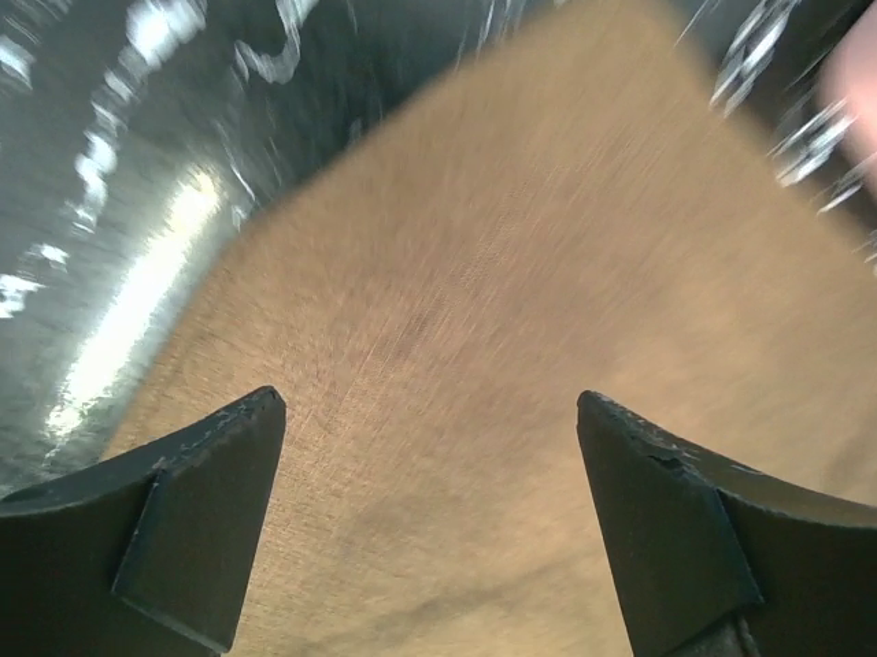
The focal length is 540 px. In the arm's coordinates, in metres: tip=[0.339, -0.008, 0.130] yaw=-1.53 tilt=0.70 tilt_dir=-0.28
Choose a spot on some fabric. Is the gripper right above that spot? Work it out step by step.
Fabric: pixel (555, 232)
Going straight down, the gripper lands at: (376, 327)
Error right in the picture ~ 0.089 m
Error up in the picture ~ 0.045 m
Picture right, in the arm's axes = (cos(yaw), sin(yaw)) = (cos(-1.53), sin(-1.53)) = (0.041, -0.999)
Picture up, in the arm's axes = (-sin(yaw), cos(yaw)) = (0.999, 0.041)
Move = error right * picture right + error up * picture up = 0.089 * (0.041, -0.999) + 0.045 * (0.999, 0.041) = (0.049, -0.087) m
Goal = tip + move = (0.339, -0.008) + (0.049, -0.087) = (0.388, -0.095) m
Length of the move = sqrt(0.049**2 + (-0.087)**2) = 0.100 m
Lined up (within 0.02 m)? 0.100 >= 0.02, so no
